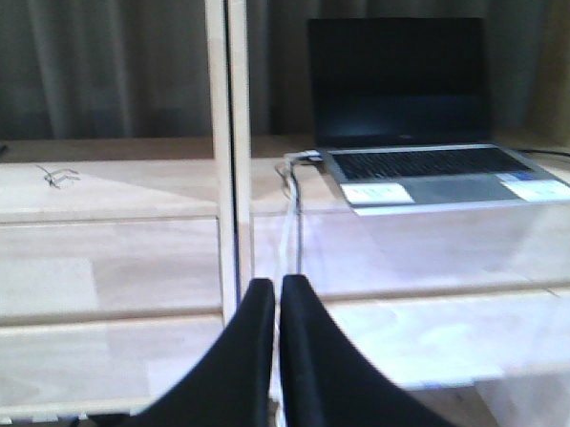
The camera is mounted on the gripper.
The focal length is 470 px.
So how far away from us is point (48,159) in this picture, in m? 0.777 m or so.
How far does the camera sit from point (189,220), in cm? I'd estimate 63.0 cm.
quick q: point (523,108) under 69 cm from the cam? No.
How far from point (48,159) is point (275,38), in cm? It's about 46.9 cm.
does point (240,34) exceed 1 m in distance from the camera No.
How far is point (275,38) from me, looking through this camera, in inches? It's about 35.9 in away.
